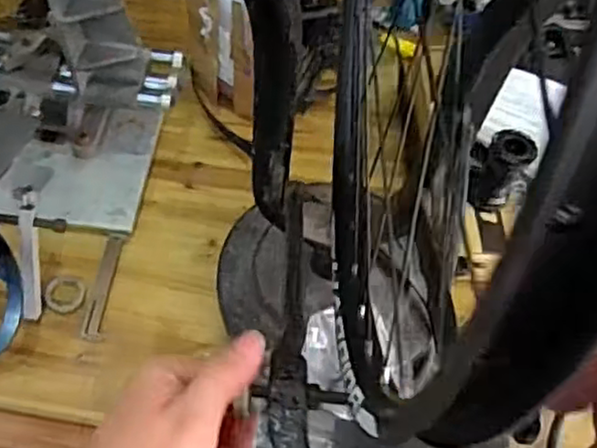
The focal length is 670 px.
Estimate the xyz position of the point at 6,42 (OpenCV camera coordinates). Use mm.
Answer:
(-358, -222, 787)

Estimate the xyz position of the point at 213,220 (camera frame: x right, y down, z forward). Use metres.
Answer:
(-0.109, -0.004, 0.836)

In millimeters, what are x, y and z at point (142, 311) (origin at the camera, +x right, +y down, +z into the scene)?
(-180, 100, 746)

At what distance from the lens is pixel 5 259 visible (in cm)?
65.0

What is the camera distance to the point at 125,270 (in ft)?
2.552

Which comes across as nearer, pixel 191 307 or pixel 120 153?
pixel 191 307

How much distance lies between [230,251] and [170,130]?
22.0 cm

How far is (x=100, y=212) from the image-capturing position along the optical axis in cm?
80.5

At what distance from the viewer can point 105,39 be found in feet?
2.380

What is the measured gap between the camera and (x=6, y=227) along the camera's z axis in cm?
66.1

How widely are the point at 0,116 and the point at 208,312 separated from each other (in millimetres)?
339

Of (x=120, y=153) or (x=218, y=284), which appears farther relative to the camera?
(x=120, y=153)

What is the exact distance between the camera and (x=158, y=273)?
78.4 centimetres

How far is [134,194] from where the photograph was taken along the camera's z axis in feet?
2.699

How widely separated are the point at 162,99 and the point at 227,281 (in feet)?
0.733

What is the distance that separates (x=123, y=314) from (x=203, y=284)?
3.97 inches

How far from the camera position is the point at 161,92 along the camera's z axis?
2.553 ft

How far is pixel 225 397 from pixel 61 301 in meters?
0.480

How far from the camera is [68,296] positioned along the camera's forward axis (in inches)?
29.32

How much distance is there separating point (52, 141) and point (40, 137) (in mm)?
16
